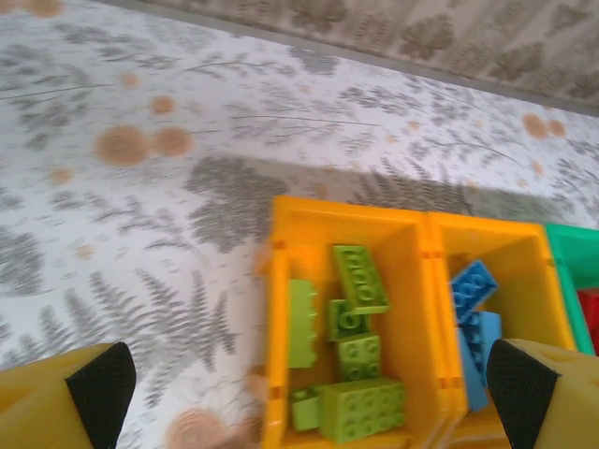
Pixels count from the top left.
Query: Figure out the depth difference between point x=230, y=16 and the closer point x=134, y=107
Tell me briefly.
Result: Point x=230, y=16 is 0.074 meters farther back.
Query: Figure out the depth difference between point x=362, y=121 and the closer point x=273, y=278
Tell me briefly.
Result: Point x=362, y=121 is 0.169 meters farther back.
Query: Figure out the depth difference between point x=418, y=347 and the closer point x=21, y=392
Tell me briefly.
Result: Point x=418, y=347 is 0.192 meters farther back.
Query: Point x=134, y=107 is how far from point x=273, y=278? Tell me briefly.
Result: Straight line: 0.215 meters.
